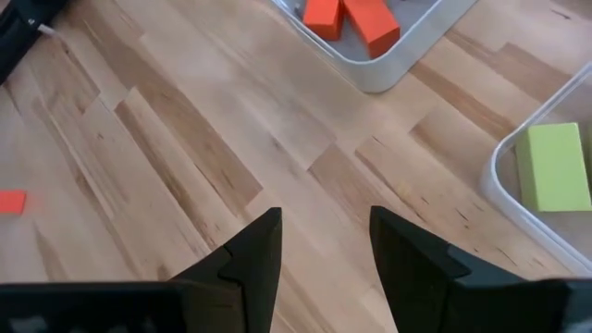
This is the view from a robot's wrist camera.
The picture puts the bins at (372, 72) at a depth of 9.2 inches.
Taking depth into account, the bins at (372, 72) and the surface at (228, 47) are 7.8 inches apart.
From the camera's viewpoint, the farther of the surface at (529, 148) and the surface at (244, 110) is the surface at (244, 110).
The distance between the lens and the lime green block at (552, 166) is 8.1 inches.
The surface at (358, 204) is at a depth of 11.0 inches.
